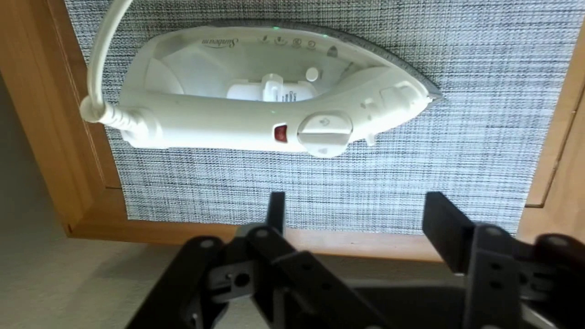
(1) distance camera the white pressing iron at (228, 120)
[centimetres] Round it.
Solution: 21 cm
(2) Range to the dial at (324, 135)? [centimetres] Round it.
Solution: 20 cm
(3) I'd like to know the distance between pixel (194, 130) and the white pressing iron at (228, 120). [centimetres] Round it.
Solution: 2 cm
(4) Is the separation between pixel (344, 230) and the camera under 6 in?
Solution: no
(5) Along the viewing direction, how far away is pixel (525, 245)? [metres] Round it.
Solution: 0.12 m
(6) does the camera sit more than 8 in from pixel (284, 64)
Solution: yes
